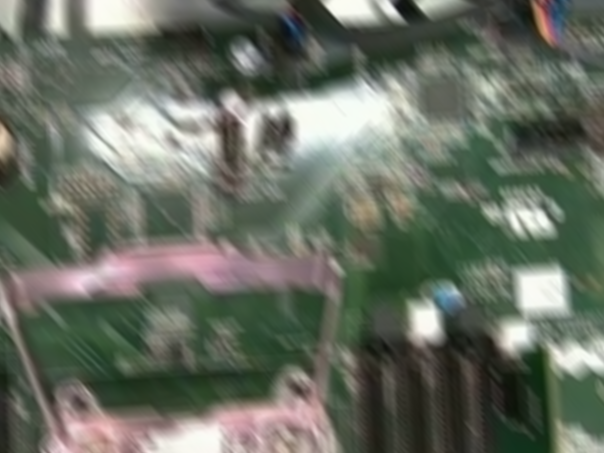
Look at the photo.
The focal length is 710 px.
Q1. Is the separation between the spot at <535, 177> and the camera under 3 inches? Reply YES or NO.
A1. NO

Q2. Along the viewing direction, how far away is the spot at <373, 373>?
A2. about 7.0 inches

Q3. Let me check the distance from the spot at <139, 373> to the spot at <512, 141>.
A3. about 4.6 inches

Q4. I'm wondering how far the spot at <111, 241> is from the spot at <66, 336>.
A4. about 1.1 inches

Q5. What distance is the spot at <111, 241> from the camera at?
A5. about 7.1 inches

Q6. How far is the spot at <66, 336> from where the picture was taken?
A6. about 6.8 inches

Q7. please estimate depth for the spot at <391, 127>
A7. about 7.7 inches

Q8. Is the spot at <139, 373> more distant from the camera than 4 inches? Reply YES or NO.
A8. YES

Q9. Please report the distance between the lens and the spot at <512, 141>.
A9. about 7.9 inches

